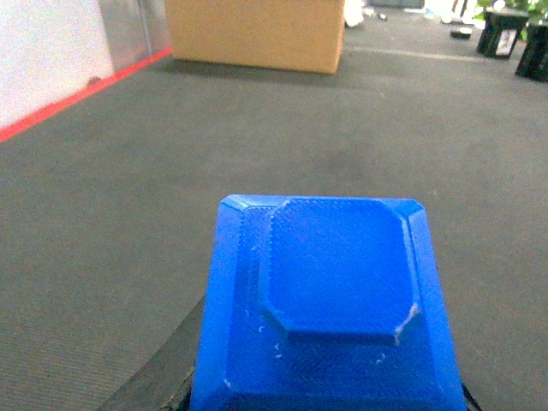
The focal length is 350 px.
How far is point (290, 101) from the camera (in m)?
0.744
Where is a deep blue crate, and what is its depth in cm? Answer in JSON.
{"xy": [326, 318], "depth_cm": 5.8}
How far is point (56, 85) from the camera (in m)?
0.701
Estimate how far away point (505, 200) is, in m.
0.465
